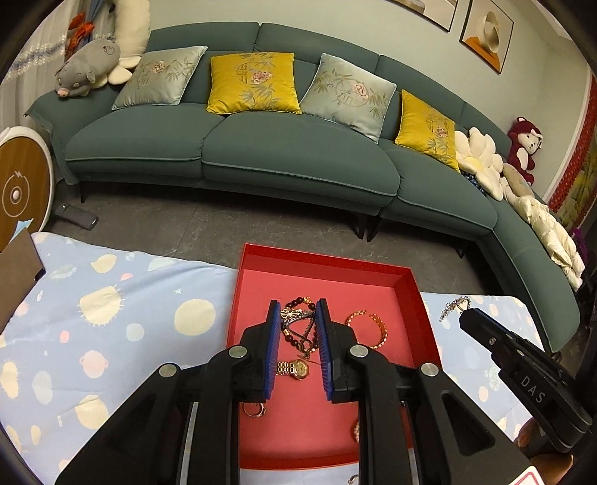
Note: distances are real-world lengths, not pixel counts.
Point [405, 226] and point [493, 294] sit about 0.744 meters from each other.
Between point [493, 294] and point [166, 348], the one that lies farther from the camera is point [493, 294].
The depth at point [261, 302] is 0.279 meters.
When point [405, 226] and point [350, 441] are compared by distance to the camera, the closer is point [350, 441].
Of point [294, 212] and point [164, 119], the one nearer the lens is point [164, 119].
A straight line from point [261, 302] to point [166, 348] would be 0.130 meters long.
